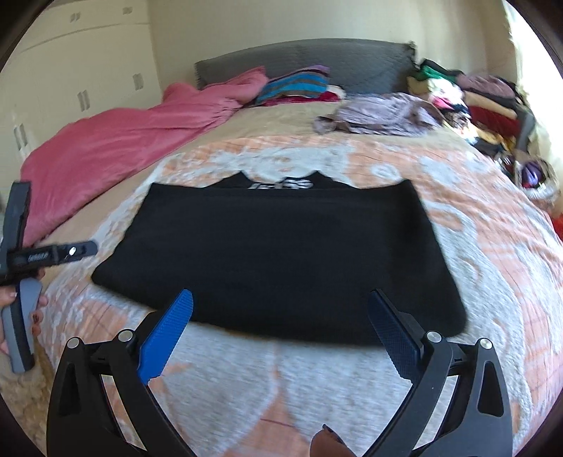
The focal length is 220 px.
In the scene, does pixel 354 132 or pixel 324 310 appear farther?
pixel 354 132

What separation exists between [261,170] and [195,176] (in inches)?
6.15

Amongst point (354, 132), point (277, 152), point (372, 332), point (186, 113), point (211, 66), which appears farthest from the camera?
point (211, 66)

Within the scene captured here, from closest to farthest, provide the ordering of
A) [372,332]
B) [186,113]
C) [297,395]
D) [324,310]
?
[297,395], [372,332], [324,310], [186,113]

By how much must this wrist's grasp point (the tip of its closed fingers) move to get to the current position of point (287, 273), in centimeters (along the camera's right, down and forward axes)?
(0.5, 0.1, 5.9)

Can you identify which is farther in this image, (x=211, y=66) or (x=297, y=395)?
(x=211, y=66)

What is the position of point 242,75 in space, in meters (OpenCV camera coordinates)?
(-0.337, -1.409, 1.564)

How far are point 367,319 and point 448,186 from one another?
310 mm

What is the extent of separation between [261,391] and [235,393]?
1.9cm

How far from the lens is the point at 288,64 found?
4.917 feet

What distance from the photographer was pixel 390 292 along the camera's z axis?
16.2 centimetres

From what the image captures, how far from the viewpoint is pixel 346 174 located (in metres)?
0.36

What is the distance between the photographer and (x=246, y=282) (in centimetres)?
18.5

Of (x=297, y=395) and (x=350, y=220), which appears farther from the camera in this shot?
(x=350, y=220)

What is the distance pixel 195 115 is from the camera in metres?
0.87

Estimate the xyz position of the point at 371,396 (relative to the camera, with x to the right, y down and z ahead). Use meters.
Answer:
(0.061, 0.112, 0.104)

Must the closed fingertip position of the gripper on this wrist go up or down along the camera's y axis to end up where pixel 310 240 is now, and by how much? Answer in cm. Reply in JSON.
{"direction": "up", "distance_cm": 2.7}

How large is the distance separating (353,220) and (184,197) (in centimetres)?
25.3

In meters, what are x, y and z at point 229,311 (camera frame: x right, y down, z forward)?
(-0.042, 0.067, 0.167)

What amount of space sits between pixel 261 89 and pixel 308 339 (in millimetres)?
1796

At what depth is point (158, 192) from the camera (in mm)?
324

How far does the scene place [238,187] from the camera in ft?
1.08

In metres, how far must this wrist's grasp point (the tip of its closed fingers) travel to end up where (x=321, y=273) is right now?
0.07

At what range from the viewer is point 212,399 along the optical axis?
0.11m

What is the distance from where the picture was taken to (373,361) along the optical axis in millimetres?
125

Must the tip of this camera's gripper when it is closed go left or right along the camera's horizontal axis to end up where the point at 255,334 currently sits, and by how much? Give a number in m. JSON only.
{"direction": "left", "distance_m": 0.021}

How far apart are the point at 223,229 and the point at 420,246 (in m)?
0.21
